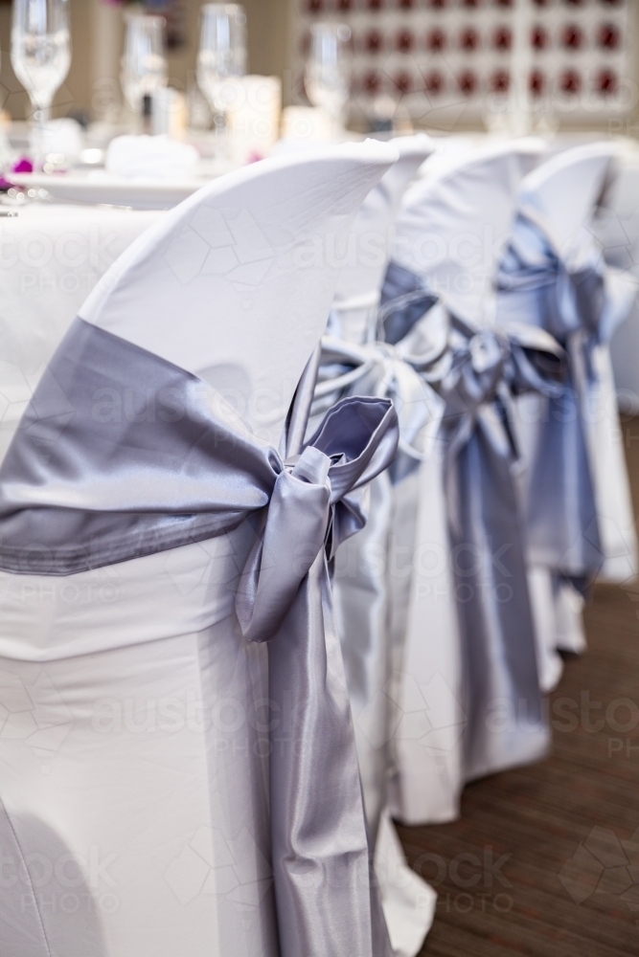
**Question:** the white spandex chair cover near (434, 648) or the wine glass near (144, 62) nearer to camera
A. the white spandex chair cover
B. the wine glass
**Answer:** A.

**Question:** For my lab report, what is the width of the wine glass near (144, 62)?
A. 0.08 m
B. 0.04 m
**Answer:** A.

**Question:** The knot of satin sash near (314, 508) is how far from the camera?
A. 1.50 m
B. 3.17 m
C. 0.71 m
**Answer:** A.

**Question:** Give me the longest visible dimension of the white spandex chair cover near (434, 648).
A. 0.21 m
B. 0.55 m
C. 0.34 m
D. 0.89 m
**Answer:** D.

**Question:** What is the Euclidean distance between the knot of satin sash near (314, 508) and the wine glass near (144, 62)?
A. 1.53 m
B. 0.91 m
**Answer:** A.

